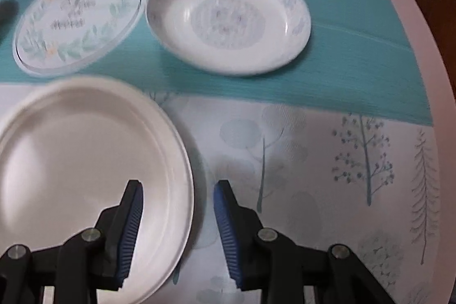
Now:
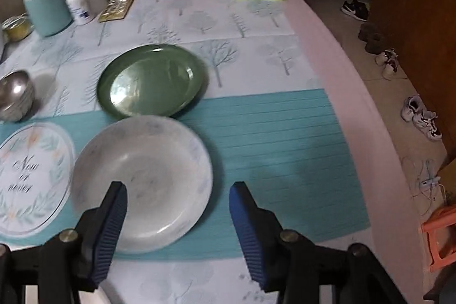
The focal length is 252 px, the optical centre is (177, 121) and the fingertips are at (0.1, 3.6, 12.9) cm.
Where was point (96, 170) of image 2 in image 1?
[174, 1]
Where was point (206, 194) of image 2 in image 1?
[303, 35]
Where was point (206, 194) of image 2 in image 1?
[304, 35]
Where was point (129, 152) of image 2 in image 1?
out of view
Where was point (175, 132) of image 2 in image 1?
out of view
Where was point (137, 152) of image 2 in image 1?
out of view
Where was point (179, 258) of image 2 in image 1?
[270, 99]
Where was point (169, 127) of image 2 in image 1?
out of view
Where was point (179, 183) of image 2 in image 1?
[271, 24]
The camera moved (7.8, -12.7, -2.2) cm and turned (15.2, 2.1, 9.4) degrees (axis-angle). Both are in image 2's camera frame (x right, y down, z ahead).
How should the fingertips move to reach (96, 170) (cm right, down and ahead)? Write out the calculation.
Same point in image 1: (174, 1)
Lens distortion: too large to triangulate
Depth by eye ≈ 31.9 cm
Right of the camera ≈ -10.9 cm
Down from the camera ≈ 6.5 cm
Offset = (right, down, depth) - fingertips = (-10.9, 6.5, 31.9) - (0.1, 3.6, 12.9) = (-11.0, 2.9, 19.0) cm
Between the fingers? no
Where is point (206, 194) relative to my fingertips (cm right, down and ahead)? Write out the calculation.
Same point in image 1: (303, 35)
Lens distortion: too large to triangulate
Depth by eye ≈ 26.6 cm
Right of the camera ≈ 3.1 cm
Down from the camera ≈ 7.9 cm
Offset = (right, down, depth) - fingertips = (3.1, 7.9, 26.6) - (0.1, 3.6, 12.9) = (3.0, 4.3, 13.7) cm
Between the fingers? no
